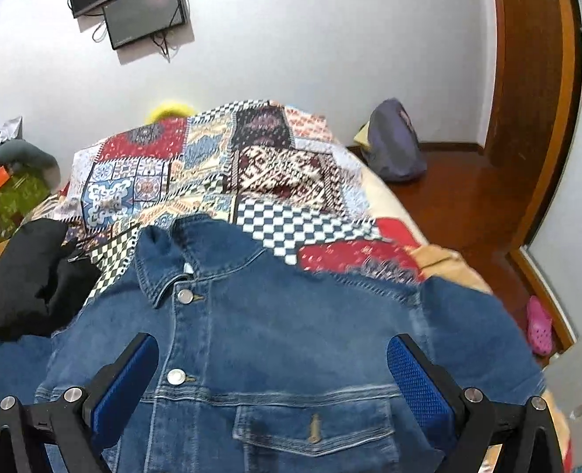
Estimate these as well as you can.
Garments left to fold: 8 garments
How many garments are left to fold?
8 garments

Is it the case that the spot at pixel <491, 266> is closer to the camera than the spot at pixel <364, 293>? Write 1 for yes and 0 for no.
0

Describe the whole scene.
A blue denim garment is spread out on a bed with a colorful patchwork cover, and two gripper fingers with blue pads reach in from the bottom. Behind the bed are a pale wall, a dark grey bag and an open doorway with a reddish-brown floor. Some black fabric lies on the left.

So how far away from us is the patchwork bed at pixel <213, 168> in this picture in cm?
53.6

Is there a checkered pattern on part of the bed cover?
Yes, part of the bed cover has a checkered pattern.

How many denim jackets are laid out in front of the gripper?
There is one denim jacket.

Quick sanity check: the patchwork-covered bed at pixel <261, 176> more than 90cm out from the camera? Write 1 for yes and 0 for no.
0

